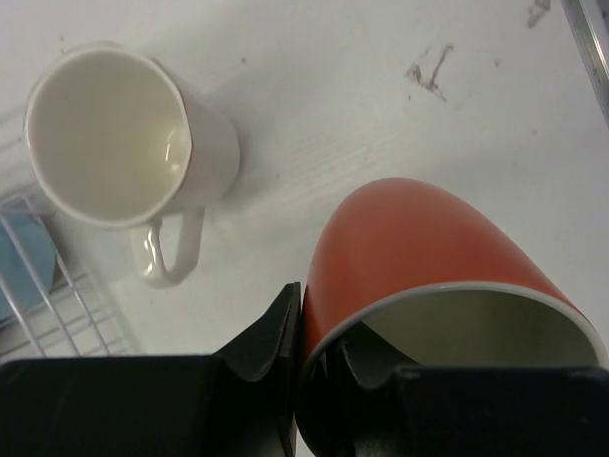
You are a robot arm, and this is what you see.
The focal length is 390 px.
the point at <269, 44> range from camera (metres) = 0.28
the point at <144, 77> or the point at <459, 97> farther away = point at <459, 97>
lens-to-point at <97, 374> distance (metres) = 0.03
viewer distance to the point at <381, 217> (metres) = 0.11
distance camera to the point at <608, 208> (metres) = 0.27
